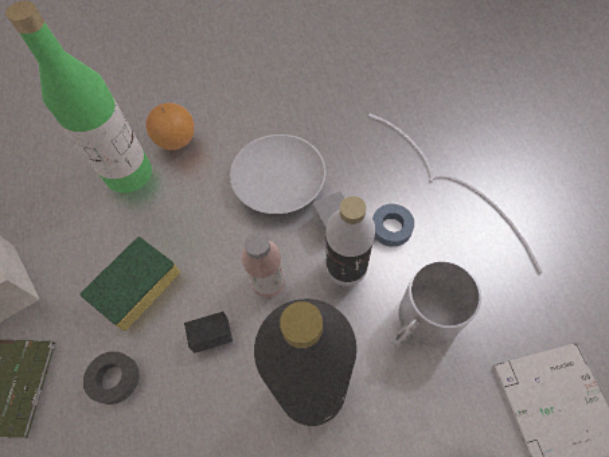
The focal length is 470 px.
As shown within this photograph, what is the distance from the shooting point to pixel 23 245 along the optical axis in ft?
2.37

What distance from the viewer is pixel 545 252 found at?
2.238 feet

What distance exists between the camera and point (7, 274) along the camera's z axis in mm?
625

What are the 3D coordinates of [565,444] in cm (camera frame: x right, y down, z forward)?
(31.8, 26.3, 55.5)

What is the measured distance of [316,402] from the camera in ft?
1.29

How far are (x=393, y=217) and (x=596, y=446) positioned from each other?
1.285ft

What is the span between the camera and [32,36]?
1.713 feet

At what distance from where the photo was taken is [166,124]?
737 mm

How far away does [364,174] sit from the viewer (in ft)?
2.49

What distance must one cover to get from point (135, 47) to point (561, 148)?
79.0cm

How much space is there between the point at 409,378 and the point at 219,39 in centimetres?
70.1

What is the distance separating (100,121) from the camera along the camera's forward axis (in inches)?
24.55

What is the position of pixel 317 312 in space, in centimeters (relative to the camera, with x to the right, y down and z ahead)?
(1.0, 6.0, 33.5)

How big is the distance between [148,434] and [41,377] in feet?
0.53

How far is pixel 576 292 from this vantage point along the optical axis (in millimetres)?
652

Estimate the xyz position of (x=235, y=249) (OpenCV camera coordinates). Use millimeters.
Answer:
(-101, 31, 705)
